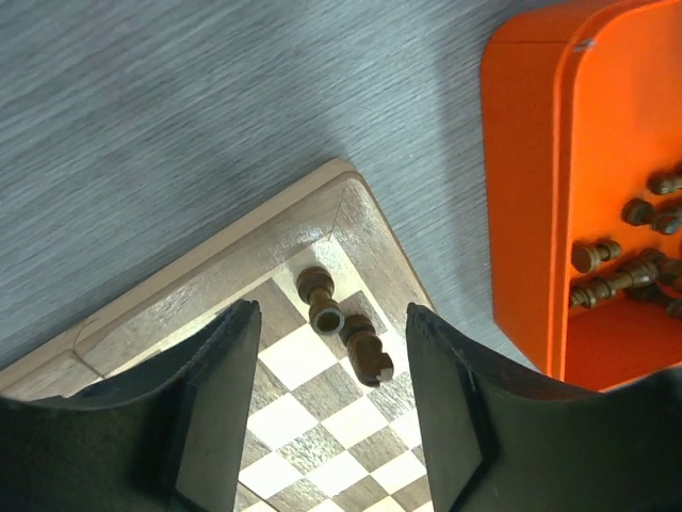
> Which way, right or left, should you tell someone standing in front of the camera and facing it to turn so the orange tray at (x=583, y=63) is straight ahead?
left
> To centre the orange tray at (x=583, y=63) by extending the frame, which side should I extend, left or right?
right
